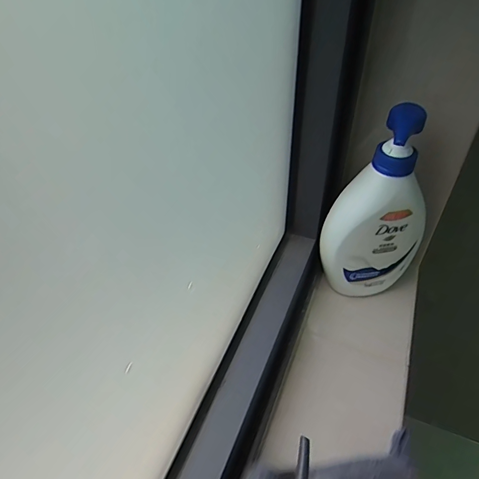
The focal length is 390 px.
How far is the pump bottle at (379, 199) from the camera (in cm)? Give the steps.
Edge pixels: (426, 112), (335, 292)
Actual size ≈ 19.4 cm
Size in pixels = sqrt((426 - 335)^2 + (292 - 112)^2) = 202 px
Distance from the camera = focal length * actual size / size in pixels = 390 * 19.4 / 202 = 37.5 cm
